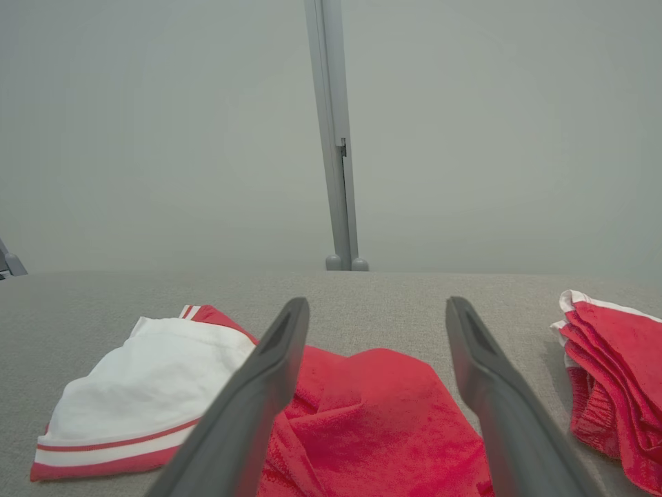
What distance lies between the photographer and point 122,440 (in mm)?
237

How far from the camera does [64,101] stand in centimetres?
79.7

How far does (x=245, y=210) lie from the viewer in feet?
2.68

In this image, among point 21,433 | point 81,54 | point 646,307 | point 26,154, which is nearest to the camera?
point 21,433

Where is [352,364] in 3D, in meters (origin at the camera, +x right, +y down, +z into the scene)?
(0.014, 0.075, 0.217)

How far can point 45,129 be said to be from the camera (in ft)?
2.75

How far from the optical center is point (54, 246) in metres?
1.00

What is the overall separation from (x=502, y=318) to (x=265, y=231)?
1.972 ft

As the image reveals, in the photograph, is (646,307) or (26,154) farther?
(26,154)

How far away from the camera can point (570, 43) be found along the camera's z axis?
0.52 metres

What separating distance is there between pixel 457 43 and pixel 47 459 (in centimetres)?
70.6

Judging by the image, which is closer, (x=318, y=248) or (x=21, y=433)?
(x=21, y=433)

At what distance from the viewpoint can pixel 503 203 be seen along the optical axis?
0.65 m

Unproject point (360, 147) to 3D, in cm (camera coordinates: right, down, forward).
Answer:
(5.7, -19.5, 67.4)

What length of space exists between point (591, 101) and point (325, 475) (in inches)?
26.80

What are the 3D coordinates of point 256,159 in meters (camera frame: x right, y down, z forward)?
(-0.155, -0.185, 0.755)

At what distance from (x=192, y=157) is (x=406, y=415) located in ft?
2.45

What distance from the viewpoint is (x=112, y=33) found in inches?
27.98

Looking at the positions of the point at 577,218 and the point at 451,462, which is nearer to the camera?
the point at 451,462

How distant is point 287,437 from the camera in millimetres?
180

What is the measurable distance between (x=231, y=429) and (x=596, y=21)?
28.37 inches

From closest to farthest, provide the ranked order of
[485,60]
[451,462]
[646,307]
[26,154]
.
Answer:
[451,462], [646,307], [485,60], [26,154]

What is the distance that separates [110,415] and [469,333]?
26.7cm
